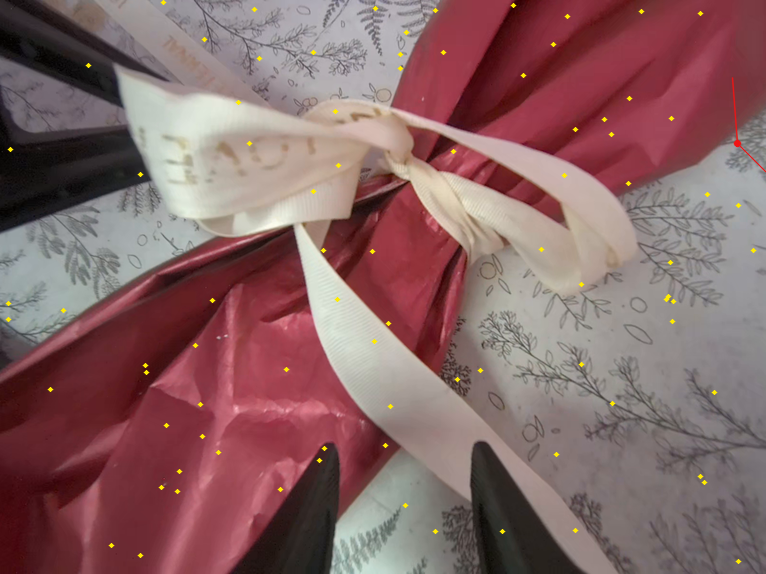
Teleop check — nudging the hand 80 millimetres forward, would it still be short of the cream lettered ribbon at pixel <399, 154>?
No.
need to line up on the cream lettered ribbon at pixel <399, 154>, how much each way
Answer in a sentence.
For a straight-on approach to the cream lettered ribbon at pixel <399, 154>, shift the end effector 0 millimetres left and 75 millimetres up.
